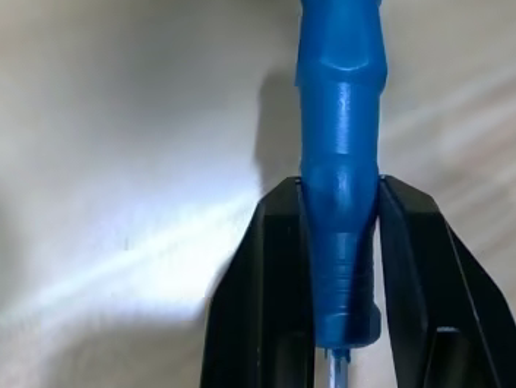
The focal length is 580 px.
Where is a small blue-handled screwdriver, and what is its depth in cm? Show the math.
Pixel: (342, 56)
Endpoints: (303, 183), (377, 183)
Apparent span = 377 − 303 = 74 px
Real span ≈ 1.6 cm
Depth = focal length × real span ÷ apparent span = 580 × 1.6 ÷ 74 = 12.5 cm
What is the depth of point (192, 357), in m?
0.167
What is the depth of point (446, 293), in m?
0.093
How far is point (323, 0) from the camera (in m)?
0.126
